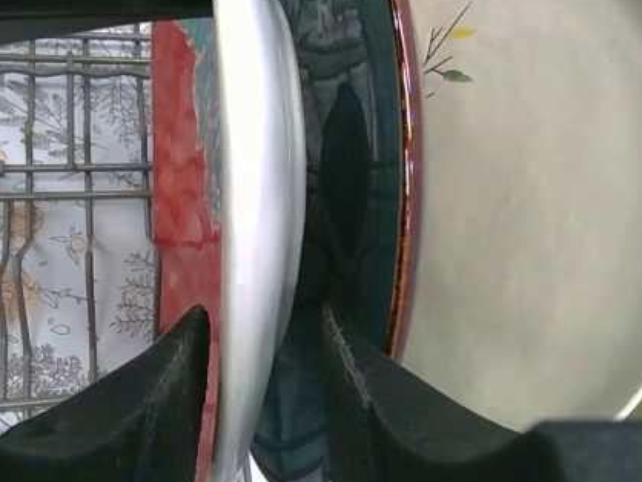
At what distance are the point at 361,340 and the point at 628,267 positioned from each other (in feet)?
0.316

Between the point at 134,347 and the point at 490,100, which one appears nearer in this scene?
the point at 490,100

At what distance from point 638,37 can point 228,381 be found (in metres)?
0.151

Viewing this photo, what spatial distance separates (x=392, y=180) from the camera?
12.8cm

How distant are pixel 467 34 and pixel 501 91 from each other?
3.1cm

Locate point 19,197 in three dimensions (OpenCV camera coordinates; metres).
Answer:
(-0.151, -0.022, 0.290)

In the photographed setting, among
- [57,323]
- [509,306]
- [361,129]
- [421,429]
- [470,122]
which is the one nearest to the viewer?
[421,429]

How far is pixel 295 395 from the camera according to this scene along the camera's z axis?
0.171 metres

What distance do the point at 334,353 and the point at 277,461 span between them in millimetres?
76

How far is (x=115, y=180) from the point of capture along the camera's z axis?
1.016 feet

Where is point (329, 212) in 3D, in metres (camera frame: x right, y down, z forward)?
(0.002, -0.007, 0.153)

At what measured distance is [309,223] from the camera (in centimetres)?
16.1

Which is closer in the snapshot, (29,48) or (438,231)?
(438,231)

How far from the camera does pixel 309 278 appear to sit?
16.2 cm

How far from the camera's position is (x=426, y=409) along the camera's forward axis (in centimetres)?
8.5

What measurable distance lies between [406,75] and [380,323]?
0.171 feet

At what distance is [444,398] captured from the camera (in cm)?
9.1

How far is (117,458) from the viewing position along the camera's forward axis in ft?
0.205

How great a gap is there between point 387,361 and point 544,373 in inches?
4.12

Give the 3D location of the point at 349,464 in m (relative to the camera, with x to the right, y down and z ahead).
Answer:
(0.004, 0.036, 0.097)

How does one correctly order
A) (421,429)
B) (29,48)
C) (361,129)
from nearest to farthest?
(421,429)
(361,129)
(29,48)

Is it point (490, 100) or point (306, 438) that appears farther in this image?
point (490, 100)

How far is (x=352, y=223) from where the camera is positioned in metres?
0.143
